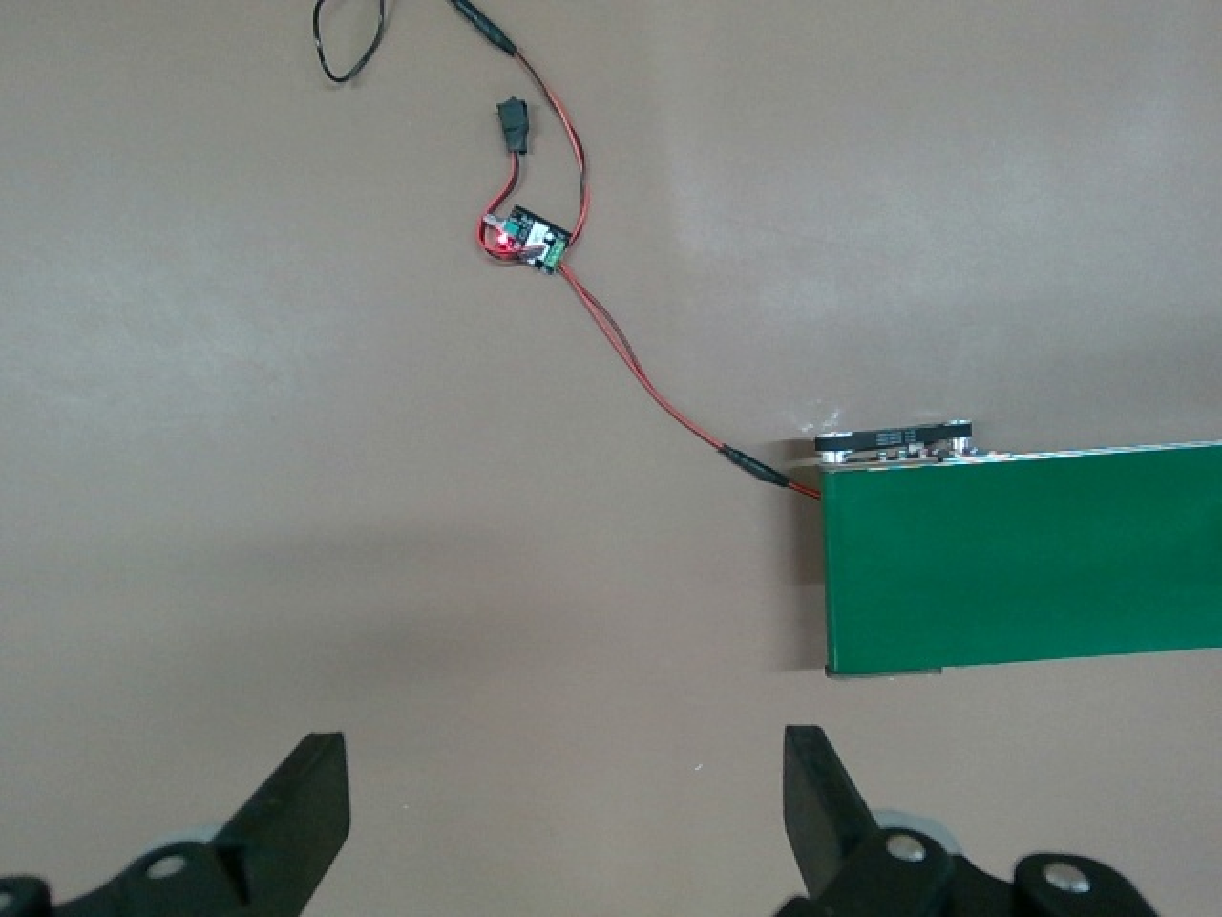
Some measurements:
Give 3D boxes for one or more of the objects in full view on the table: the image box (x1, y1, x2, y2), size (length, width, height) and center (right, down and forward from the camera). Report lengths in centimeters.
- small circuit board: [815, 420, 980, 466]; [12.2, 2.7, 6.7]; [20.7, -1.3, 54.8] cm

